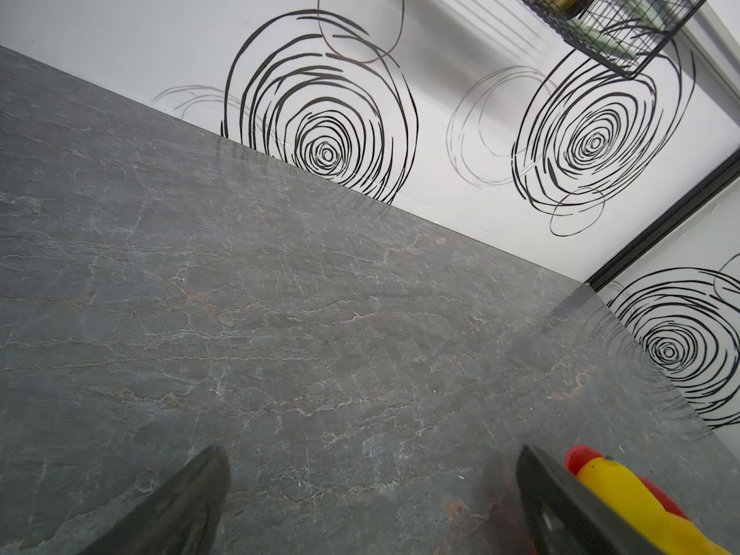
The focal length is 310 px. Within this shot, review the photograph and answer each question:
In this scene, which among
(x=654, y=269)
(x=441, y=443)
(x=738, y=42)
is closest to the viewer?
(x=441, y=443)

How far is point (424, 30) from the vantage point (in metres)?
0.452

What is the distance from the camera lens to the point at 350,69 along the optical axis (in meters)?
0.470

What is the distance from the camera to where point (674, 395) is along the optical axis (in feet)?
1.879

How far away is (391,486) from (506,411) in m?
0.170

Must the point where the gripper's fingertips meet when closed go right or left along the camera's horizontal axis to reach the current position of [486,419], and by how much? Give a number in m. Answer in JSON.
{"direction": "right", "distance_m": 0.118}

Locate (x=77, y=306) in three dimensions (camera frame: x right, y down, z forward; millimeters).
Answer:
(-198, 18, 212)

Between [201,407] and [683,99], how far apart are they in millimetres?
854

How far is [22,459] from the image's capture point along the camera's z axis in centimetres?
15.4

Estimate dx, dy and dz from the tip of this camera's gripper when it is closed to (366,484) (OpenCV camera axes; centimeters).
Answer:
(-0.3, 8.6, 12.4)

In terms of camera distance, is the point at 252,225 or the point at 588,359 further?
the point at 588,359

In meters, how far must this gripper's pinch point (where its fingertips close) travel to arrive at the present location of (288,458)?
0.141

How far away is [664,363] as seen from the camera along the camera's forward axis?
0.673 metres

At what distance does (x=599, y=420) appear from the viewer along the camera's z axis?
403 millimetres

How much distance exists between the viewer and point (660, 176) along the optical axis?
65.5 cm

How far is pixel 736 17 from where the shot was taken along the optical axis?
46.7cm

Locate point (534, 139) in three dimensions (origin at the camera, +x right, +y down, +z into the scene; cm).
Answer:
(30.6, -23.9, 57.2)

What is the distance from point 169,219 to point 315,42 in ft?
1.045

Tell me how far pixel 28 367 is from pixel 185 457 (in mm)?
100

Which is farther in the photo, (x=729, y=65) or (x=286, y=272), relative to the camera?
(x=729, y=65)

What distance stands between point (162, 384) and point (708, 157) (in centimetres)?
99.1

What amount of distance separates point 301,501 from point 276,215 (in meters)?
0.284

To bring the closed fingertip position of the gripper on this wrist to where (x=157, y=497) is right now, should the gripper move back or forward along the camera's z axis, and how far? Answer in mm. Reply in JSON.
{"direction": "back", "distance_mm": 24}

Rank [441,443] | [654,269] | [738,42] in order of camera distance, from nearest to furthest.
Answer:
[441,443] < [738,42] < [654,269]

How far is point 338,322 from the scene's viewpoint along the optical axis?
12.21 inches

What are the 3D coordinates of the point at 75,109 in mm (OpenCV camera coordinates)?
(-323, -172, 346)

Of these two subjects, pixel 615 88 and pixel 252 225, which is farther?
pixel 615 88
